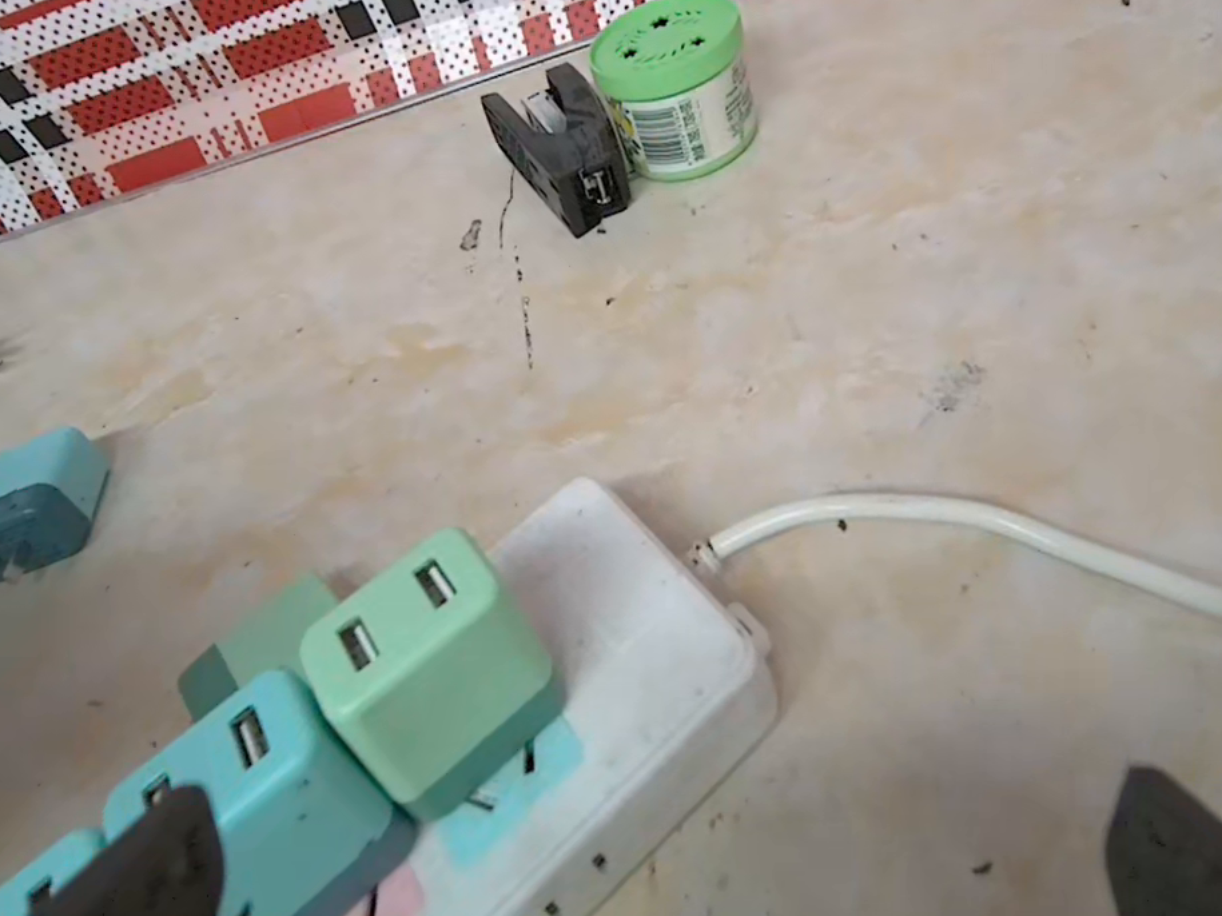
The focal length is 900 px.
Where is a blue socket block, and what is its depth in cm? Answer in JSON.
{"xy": [311, 827], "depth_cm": 17.3}
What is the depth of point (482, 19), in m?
0.583
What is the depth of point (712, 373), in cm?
31.2
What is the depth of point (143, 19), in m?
0.561
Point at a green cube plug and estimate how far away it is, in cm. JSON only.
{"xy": [428, 665], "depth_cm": 17.4}
